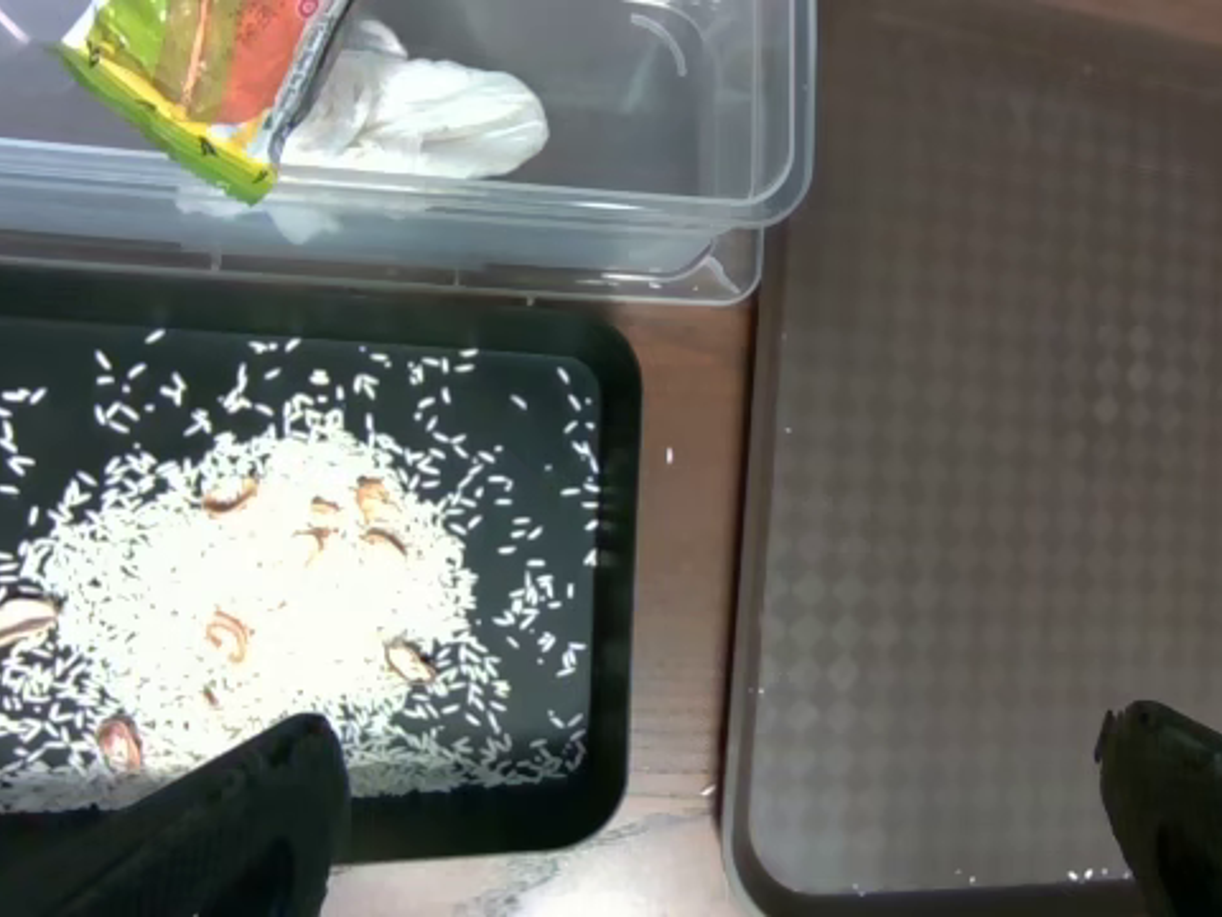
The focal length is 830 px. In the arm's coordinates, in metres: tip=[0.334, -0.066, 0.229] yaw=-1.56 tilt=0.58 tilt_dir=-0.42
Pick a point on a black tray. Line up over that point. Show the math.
Black tray: at (39, 314)
Going straight down, the gripper lands at: (553, 581)
Gap right in the image ≈ -0.178 m
Gap up in the image ≈ 0.094 m
Image right, in the arm's axes = (cos(yaw), sin(yaw)) = (cos(-1.56), sin(-1.56)) = (0.011, -1.000)
Image up, in the arm's axes = (-sin(yaw), cos(yaw)) = (1.000, 0.011)
Move = gap right × image right + gap up × image up = -0.178 × (0.011, -1.000) + 0.094 × (1.000, 0.011) = (0.092, 0.179) m
Goal = tip + move = (0.334, -0.066) + (0.092, 0.179) = (0.426, 0.113) m
Distance to move = √(0.092² + 0.179²) = 0.201 m
Lined up before the move (within 0.02 m)? 0.201 ≥ 0.02, so no
